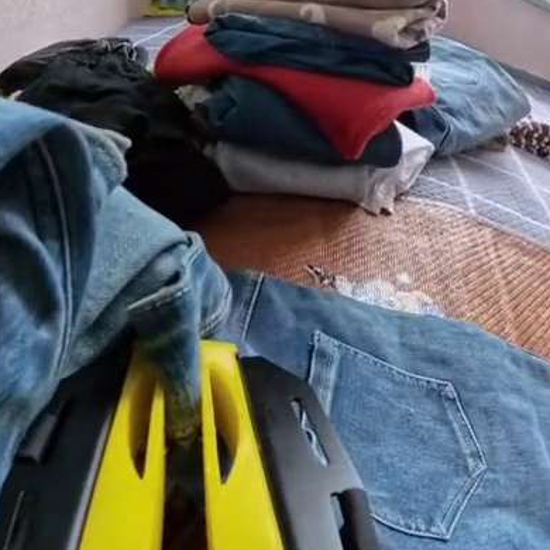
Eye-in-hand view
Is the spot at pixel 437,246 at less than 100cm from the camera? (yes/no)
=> yes
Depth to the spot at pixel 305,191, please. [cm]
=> 60.1cm
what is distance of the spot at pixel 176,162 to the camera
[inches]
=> 18.4in
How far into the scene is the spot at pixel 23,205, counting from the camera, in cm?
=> 9.8cm
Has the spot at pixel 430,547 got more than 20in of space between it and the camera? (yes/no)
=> no
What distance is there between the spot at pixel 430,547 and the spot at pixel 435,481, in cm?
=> 5.9cm
